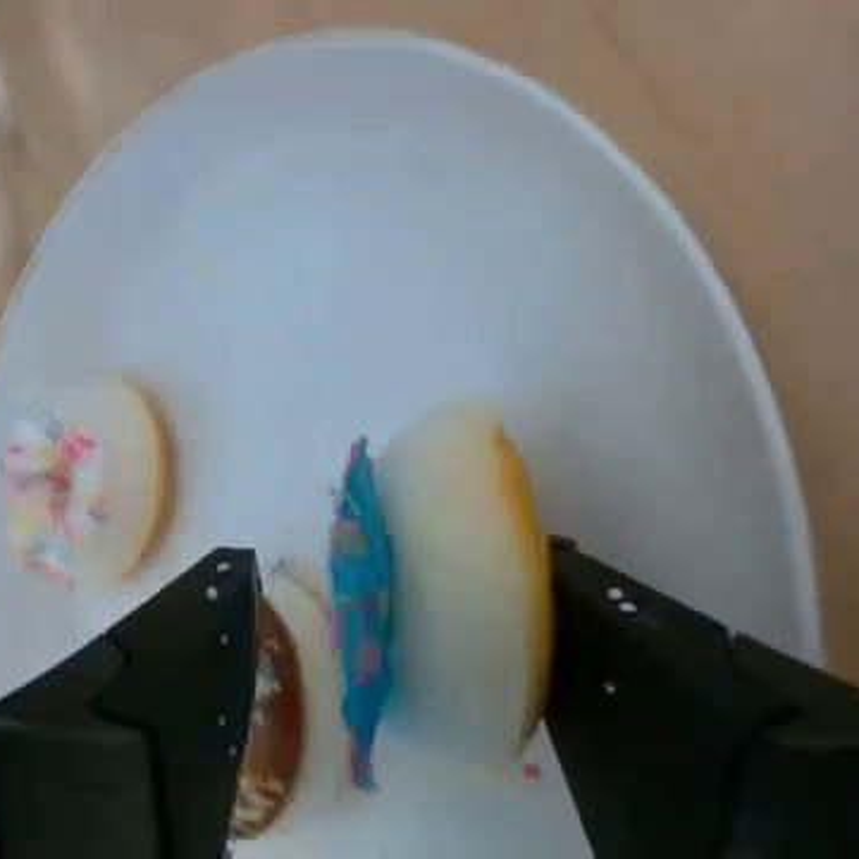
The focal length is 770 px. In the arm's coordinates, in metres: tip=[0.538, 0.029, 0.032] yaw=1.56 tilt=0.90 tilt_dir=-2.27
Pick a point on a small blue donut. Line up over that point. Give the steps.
Small blue donut: at (418, 597)
Spot straight below the gripper: (391, 563)
Gap right in the picture ≈ 0.007 m
Gap up in the picture ≈ -0.005 m
Picture right, in the arm's axes = (cos(yaw), sin(yaw)) = (cos(1.56), sin(1.56)) = (0.011, 1.000)
Picture up, in the arm's axes = (-sin(yaw), cos(yaw)) = (-1.000, 0.011)
Move = gap right · picture right + gap up · picture up = 0.007 · (0.011, 1.000) + (-0.005) · (-1.000, 0.011) = (0.005, 0.007) m
New position = tip + move = (0.538, 0.029) + (0.005, 0.007) = (0.543, 0.036) m
Distance to move = √(0.005² + 0.007²) = 0.009 m
Already lined up (within 0.02 m)? 0.009 < 0.02, so yes
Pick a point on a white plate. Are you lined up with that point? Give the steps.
White plate: at (504, 261)
Spot straight below the gripper: (391, 563)
Gap right in the picture ≈ 0.012 m
Gap up in the picture ≈ 0.045 m
Picture right, in the arm's axes = (cos(yaw), sin(yaw)) = (cos(1.56), sin(1.56)) = (0.011, 1.000)
Picture up, in the arm's axes = (-sin(yaw), cos(yaw)) = (-1.000, 0.011)
Move = gap right · picture right + gap up · picture up = 0.012 · (0.011, 1.000) + 0.045 · (-1.000, 0.011) = (-0.045, 0.012) m
New position = tip + move = (0.538, 0.029) + (-0.045, 0.012) = (0.493, 0.041) m
Distance to move = √((-0.045)² + 0.012²) = 0.047 m
Lined up (within 0.02 m)? 0.047 ≥ 0.02, so no
